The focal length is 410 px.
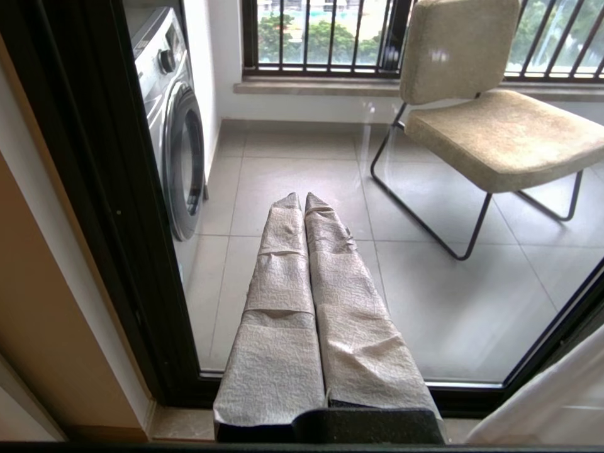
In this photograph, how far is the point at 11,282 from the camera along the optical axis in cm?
57.2

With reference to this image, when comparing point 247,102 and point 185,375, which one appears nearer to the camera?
point 185,375

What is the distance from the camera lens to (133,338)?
31.85 inches

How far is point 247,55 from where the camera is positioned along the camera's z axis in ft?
5.992

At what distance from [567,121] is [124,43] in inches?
58.98

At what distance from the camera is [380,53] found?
6.217 feet

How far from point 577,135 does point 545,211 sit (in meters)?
0.366

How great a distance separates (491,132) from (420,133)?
22.3 cm

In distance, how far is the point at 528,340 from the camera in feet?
4.190

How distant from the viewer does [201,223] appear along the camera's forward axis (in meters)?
1.528

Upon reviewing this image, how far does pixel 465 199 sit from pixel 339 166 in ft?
1.730

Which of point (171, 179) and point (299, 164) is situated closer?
point (171, 179)

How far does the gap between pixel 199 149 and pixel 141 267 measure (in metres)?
0.637

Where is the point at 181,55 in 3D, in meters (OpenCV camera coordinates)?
(-0.326, -0.463, 1.105)

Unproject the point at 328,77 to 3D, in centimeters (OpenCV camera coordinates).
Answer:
(11.8, -66.9, 190.0)

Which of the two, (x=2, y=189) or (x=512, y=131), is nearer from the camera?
(x=2, y=189)

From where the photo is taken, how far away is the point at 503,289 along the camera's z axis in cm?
142.0

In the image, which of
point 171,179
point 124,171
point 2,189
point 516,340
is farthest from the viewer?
point 516,340

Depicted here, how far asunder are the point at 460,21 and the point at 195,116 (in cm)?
93.7

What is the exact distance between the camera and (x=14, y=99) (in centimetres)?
44.9

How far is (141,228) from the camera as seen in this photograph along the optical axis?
2.251ft

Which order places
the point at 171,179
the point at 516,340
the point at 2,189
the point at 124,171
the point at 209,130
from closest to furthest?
the point at 2,189
the point at 124,171
the point at 171,179
the point at 516,340
the point at 209,130

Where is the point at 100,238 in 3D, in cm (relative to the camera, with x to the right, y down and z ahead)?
(-31.8, 2.1, 62.9)
